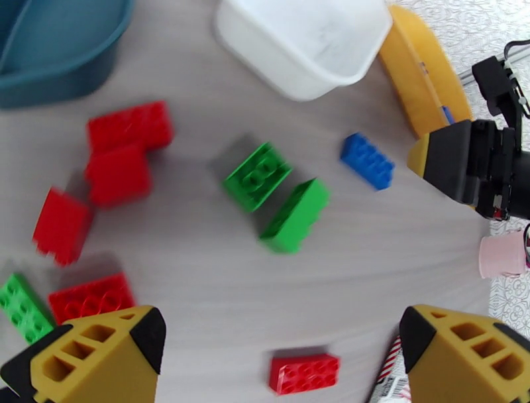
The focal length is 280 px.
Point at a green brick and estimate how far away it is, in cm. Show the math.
Position in the image: (251, 183)
Opposite edges: (243, 162), (271, 192)
Size in the image = √((271 - 243)² + (192 - 162)²) = 41 px
True size ≈ 3.2 cm
Distance from the camera = focal length · true size / size in the image = 280 · 3.2 / 41 = 21.9 cm
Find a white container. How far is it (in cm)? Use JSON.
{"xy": [310, 46], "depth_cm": 30.2}
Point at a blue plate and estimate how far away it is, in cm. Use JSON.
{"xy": [63, 42], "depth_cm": 16.3}
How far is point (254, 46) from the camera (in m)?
0.220
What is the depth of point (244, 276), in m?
0.217
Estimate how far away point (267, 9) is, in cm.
28.4
